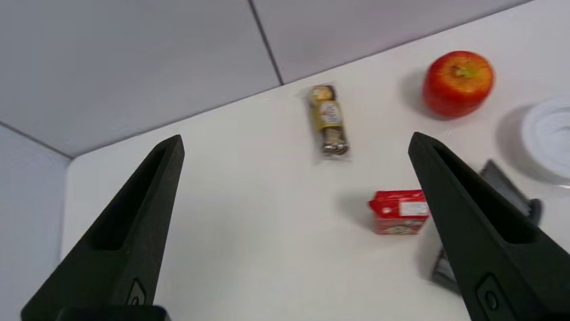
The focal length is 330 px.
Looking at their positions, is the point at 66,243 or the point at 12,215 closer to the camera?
the point at 12,215

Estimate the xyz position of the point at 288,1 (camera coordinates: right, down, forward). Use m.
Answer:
(0.004, -0.198, 0.408)

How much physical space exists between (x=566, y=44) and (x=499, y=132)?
166 millimetres

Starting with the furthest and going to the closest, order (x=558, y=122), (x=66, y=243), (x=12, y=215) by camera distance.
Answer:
(x=66, y=243) → (x=12, y=215) → (x=558, y=122)

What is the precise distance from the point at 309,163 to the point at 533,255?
0.41 meters

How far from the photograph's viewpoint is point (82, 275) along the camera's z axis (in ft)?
0.22

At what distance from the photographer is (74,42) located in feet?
1.26

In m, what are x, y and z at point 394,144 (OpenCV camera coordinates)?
(0.152, -0.022, 0.459)

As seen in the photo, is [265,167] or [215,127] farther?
[215,127]

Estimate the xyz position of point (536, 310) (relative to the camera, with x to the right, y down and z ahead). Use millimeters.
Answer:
(48, 29, 64)

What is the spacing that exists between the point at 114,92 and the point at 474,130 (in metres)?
0.51

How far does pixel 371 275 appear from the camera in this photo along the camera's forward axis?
39.9 cm

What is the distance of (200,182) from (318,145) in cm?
19.1

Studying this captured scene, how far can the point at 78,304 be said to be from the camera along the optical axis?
61 mm

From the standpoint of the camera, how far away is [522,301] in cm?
6.8

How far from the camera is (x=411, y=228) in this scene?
372mm

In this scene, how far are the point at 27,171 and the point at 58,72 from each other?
0.18 metres

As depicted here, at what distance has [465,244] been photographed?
0.293ft

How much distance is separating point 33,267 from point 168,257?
0.19 metres

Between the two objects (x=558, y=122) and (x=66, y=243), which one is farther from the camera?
(x=66, y=243)

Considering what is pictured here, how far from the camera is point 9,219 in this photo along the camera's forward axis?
44.2 cm

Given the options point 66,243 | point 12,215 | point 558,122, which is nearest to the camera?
point 558,122

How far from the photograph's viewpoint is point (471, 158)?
0.43m
